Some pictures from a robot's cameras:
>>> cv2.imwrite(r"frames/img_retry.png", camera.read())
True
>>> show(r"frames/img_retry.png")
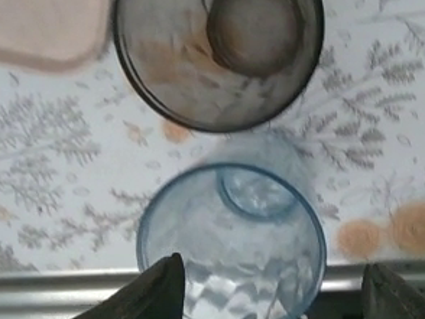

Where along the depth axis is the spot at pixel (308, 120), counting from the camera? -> ~0.364 m
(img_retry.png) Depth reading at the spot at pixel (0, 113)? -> ~0.403 m
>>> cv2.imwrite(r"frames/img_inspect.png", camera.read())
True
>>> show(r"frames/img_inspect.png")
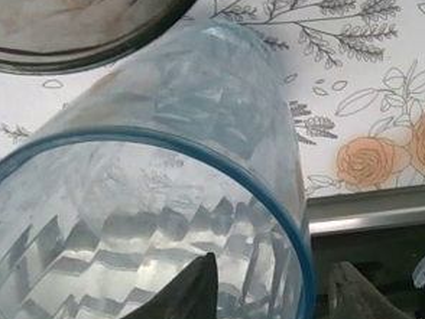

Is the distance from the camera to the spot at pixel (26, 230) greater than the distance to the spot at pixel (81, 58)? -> Yes
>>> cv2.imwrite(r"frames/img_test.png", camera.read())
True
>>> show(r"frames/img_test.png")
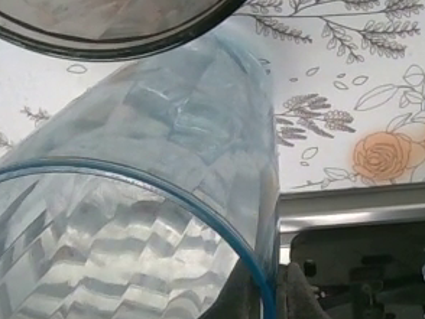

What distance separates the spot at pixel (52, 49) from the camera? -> ~0.115 m
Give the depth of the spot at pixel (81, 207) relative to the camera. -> ~0.180 m
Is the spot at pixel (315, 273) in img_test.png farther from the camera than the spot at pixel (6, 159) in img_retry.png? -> No
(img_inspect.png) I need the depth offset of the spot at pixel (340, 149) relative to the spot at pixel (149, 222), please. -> ~0.072 m
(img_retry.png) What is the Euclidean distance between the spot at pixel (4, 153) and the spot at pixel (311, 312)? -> ~0.239 m
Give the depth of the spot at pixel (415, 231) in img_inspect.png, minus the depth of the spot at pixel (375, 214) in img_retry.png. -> -0.099 m
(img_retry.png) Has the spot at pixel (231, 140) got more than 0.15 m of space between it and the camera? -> Yes
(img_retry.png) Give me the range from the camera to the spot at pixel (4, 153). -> ~0.409 m
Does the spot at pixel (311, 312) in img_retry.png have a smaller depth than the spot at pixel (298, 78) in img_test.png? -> No
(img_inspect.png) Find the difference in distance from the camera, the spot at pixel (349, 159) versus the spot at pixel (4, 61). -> ~0.150 m
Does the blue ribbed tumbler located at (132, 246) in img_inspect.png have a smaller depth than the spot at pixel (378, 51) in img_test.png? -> Yes
